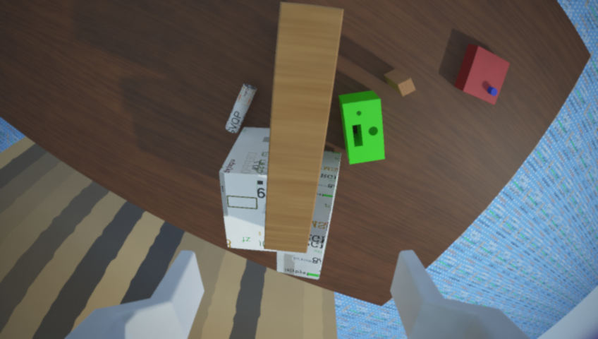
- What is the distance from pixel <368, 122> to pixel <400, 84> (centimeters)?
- 6.3 centimetres
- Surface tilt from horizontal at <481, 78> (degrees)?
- 0 deg
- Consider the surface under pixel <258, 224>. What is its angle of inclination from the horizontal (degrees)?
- 0 deg
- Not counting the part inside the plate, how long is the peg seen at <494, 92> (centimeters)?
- 1.0 centimetres
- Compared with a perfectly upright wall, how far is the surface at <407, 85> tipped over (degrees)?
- 90 deg
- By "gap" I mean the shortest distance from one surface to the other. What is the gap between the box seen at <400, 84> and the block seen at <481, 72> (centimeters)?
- 8.3 centimetres
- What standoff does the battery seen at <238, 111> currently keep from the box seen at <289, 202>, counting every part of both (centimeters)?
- 4.1 centimetres
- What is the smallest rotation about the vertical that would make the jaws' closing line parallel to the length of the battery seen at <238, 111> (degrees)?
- 63 deg
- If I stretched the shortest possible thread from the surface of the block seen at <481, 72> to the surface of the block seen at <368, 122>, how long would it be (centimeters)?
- 11.9 centimetres
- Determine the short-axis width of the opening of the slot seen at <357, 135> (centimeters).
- 1.1 centimetres
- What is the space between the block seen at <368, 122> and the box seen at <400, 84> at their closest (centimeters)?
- 2.2 centimetres
